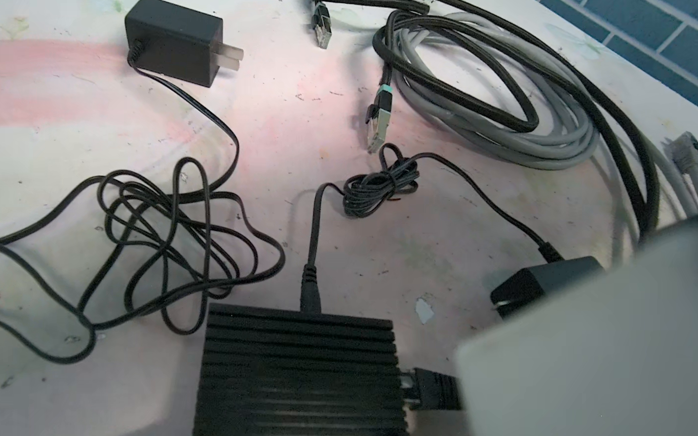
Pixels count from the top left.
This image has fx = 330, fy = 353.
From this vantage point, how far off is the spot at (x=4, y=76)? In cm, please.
Roughly 17.0 centimetres from the viewpoint.

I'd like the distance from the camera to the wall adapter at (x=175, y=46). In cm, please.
Looks like 20.2 centimetres.

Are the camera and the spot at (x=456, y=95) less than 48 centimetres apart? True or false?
true

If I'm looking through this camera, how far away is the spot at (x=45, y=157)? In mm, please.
Somewhere near 147 millimetres.

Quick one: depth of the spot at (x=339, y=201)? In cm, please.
About 19.3 centimetres from the camera.

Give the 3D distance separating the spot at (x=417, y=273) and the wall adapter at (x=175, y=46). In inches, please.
Looks like 7.4 inches.

